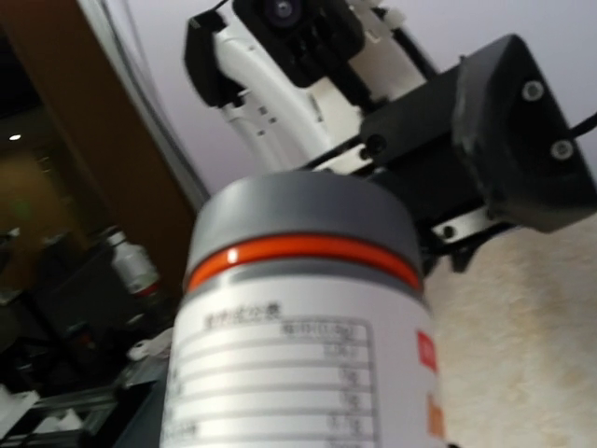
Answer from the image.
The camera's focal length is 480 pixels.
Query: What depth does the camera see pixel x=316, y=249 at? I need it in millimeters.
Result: Close to 77 millimeters.
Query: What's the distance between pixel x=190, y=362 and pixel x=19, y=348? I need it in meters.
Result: Around 3.470 meters, point to point.
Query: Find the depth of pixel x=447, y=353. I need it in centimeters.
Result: Pixel x=447, y=353 sits about 50.6 centimeters away.
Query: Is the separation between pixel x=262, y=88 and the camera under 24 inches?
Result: yes
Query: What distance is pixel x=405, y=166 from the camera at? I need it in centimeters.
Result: Close to 18.2 centimeters.
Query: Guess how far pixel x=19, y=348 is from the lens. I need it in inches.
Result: I'd say 114.1 inches.
